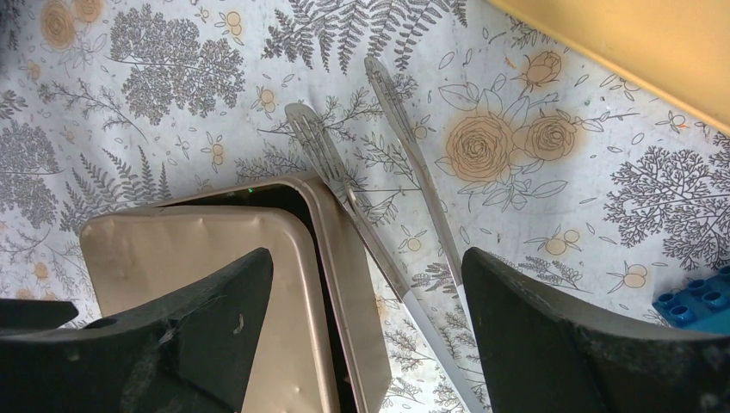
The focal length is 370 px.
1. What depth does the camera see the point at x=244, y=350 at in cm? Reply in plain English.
11.6 centimetres.
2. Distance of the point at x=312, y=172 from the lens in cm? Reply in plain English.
Its depth is about 26.7 centimetres.
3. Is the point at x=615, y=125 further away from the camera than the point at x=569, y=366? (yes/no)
yes
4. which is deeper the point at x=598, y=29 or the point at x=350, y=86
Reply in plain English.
The farther one is the point at x=350, y=86.
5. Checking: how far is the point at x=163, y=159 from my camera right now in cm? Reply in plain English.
31.1 centimetres.
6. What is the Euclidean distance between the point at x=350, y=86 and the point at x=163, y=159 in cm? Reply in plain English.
About 17.7 centimetres, straight-line.
